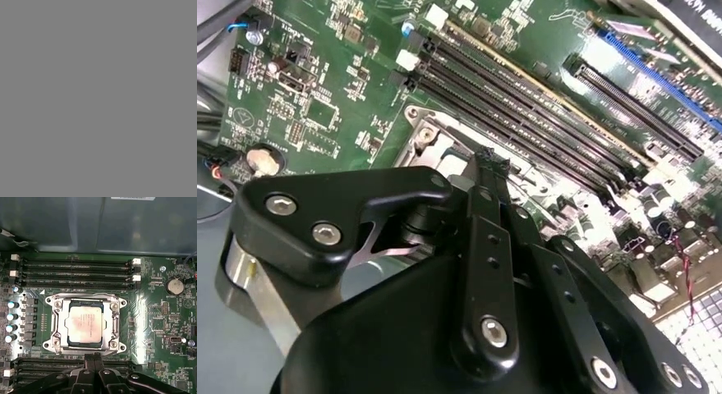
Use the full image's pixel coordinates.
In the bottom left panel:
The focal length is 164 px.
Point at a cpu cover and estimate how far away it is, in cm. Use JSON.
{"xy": [111, 320], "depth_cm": 19.8}
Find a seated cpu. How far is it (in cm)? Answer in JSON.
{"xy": [83, 321], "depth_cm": 19.6}
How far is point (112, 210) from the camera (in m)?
0.12
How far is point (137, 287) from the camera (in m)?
0.19
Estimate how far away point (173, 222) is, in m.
0.14
